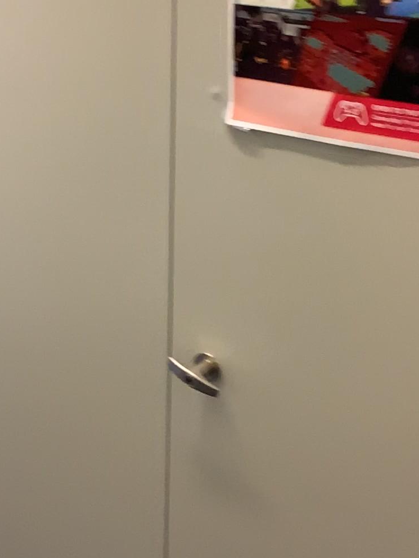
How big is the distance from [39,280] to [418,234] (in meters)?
0.62

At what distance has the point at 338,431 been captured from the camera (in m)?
1.14

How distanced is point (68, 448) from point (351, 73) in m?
0.79

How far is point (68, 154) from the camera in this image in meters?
1.25

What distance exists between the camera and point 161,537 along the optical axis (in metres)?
1.40

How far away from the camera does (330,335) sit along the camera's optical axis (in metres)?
1.10

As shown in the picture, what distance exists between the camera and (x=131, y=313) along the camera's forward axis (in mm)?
1280

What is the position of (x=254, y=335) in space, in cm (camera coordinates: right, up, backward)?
(6, -7, -117)

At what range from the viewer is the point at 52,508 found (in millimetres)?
1532

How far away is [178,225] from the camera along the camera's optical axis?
1.18 meters

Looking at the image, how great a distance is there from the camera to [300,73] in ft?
3.29

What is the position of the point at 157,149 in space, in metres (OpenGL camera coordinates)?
(-0.07, 0.17, -1.16)

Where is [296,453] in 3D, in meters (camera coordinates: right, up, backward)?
(0.11, -0.23, -1.19)

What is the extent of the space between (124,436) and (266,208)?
18.5 inches

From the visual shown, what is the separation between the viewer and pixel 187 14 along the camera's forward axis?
1.06 meters
